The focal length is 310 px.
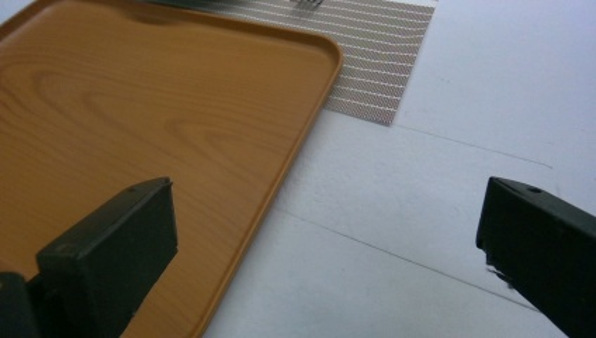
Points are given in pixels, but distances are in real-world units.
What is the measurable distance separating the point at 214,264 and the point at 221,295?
2.1 cm

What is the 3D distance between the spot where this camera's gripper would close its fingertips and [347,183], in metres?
0.09

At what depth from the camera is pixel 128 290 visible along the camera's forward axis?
0.07m

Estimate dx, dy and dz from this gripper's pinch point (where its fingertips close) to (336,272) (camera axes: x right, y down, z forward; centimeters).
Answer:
(1.4, 5.3, 6.3)

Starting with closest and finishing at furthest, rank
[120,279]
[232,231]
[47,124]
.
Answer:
[120,279]
[232,231]
[47,124]

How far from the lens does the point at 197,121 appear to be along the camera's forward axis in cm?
24.1

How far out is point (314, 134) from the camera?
22.6 cm

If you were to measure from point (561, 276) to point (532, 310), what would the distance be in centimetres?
11.9

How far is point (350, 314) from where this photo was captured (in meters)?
0.16

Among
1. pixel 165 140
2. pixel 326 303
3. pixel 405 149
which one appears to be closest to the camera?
pixel 326 303

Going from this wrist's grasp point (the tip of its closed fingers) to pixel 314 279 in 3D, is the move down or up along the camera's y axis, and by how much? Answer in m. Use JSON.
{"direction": "down", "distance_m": 0.057}

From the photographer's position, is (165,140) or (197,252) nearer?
(197,252)

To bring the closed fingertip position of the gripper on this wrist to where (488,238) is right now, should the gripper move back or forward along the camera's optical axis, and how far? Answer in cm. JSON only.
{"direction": "back", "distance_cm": 2.4}

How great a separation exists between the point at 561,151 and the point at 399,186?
0.11 meters

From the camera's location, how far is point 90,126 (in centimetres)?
25.3

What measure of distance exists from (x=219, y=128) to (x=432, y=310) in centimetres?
18.4

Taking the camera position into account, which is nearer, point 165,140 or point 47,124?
point 165,140

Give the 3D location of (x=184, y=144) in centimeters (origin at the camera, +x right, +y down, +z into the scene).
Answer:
(-8.5, -1.8, 23.1)

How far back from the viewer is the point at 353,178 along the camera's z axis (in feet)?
0.67

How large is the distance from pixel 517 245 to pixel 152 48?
0.33m

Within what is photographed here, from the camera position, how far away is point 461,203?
0.617ft

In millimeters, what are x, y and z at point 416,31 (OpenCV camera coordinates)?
(106, -122, 271)

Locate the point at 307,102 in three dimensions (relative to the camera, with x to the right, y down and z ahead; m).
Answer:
(0.008, -0.052, 0.238)

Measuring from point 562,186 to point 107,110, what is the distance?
0.34 meters

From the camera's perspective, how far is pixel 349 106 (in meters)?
0.24

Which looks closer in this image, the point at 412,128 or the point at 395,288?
the point at 395,288

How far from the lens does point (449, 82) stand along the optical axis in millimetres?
237
